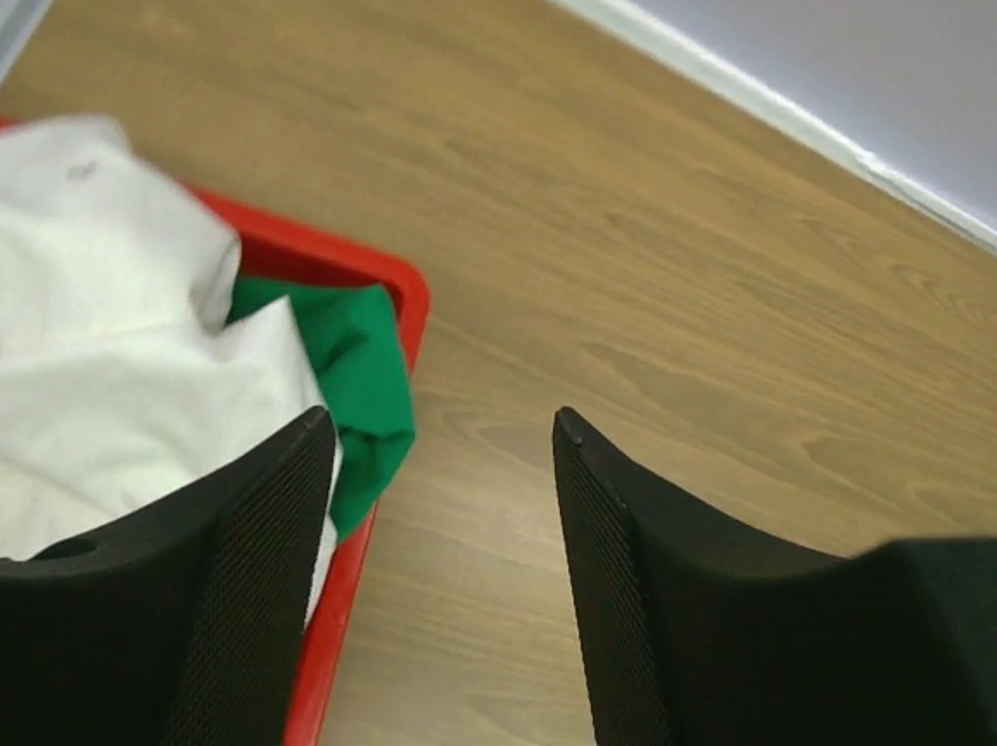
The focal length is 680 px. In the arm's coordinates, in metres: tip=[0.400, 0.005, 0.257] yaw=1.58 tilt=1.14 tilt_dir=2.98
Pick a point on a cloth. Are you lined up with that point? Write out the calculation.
Cloth: pixel (346, 323)
Where the gripper would land if lowered straight down: (308, 469)
Gap right in the picture ≈ -0.002 m
Gap up in the picture ≈ 0.053 m
Picture right, in the arm's axes = (cos(yaw), sin(yaw)) = (cos(1.58), sin(1.58)) = (-0.009, 1.000)
Picture up, in the arm's axes = (-sin(yaw), cos(yaw)) = (-1.000, -0.009)
Move = gap right × picture right + gap up × picture up = -0.002 × (-0.009, 1.000) + 0.053 × (-1.000, -0.009) = (-0.053, -0.002) m
New position = tip + move = (0.400, 0.005) + (-0.053, -0.002) = (0.347, 0.003) m
Distance to move = √((-0.053)² + (-0.002)²) = 0.053 m
Lined up (within 0.02 m)? 0.053 ≥ 0.02, so no
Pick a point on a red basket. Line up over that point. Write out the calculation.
Red basket: pixel (284, 249)
Where the gripper would land if lowered straight down: (308, 469)
Gap right in the picture ≈ -0.024 m
Gap up in the picture ≈ 0.096 m
Picture right, in the arm's axes = (cos(yaw), sin(yaw)) = (cos(1.58), sin(1.58)) = (-0.009, 1.000)
Picture up, in the arm's axes = (-sin(yaw), cos(yaw)) = (-1.000, -0.009)
Move = gap right × picture right + gap up × picture up = -0.024 × (-0.009, 1.000) + 0.096 × (-1.000, -0.009) = (-0.096, -0.025) m
New position = tip + move = (0.400, 0.005) + (-0.096, -0.025) = (0.304, -0.020) m
Distance to move = √((-0.096)² + (-0.025)²) = 0.099 m
Lined up already (within 0.02 m)? 0.099 ≥ 0.02, so no
